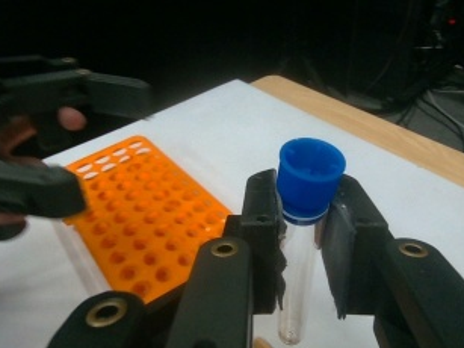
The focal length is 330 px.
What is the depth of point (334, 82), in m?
1.63
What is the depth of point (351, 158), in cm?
45.3
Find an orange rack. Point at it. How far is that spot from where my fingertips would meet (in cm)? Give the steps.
Where the fingertips would meet: at (292, 206), depth ~ 11.2 cm
Orange rack: at (144, 227), depth ~ 31.9 cm
Forward = object depth - fingertip depth = 31.9 - 11.2 = 20.7 cm
Right of the fingertips ~ -12.8 cm
Down from the fingertips ~ 3.6 cm
Straight-line distance = sqrt(forward**2 + right**2 + down**2) = sqrt(20.7**2 + (-12.8)**2 + 3.6**2) = 24.6 cm
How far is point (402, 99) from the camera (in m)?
1.63
